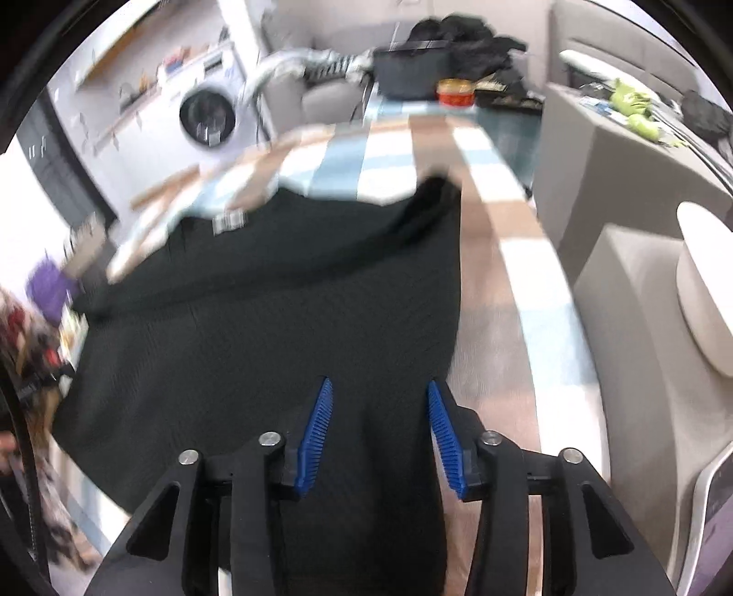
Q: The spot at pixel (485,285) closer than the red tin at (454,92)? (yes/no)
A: Yes.
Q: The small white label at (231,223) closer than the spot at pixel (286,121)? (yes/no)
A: Yes.
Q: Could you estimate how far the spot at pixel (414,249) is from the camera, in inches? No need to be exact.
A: It's roughly 8in from the lens.
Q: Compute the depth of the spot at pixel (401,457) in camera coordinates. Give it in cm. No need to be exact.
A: 13cm or so.
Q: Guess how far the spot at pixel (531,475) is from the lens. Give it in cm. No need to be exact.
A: Approximately 6cm.
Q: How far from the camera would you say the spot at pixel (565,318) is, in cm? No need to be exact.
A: 18cm.
